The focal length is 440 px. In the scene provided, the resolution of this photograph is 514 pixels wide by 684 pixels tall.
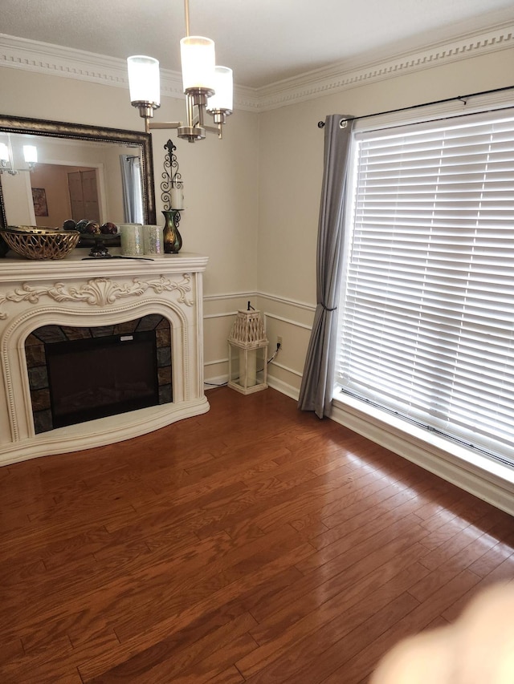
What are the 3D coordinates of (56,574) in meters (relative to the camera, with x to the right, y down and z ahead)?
(-0.93, 1.08, 2.05)

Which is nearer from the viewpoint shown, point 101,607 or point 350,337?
point 101,607

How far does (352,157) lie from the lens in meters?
3.14

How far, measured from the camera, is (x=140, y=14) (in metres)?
2.31

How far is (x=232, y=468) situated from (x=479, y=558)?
1471 mm

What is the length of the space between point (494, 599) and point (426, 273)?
5.87ft

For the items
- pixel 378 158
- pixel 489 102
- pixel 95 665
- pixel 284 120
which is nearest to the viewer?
pixel 95 665

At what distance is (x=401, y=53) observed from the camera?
2.68m

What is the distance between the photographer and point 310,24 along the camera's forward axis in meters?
2.42

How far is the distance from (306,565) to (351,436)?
1380 mm

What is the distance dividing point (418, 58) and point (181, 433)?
9.58ft

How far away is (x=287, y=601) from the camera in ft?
6.37

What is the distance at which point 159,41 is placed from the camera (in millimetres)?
2688

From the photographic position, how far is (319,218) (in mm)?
3420

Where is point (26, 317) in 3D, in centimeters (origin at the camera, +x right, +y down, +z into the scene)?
(-148, -16, 286)

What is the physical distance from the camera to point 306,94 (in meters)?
3.44

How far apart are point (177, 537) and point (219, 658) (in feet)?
2.29

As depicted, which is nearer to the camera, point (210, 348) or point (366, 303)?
point (366, 303)

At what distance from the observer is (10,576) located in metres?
2.03

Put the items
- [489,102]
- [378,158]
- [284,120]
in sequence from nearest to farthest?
[489,102] < [378,158] < [284,120]

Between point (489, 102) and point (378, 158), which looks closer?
point (489, 102)

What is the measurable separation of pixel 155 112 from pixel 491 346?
9.41ft

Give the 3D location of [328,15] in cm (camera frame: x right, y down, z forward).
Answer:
(37, -170, 231)
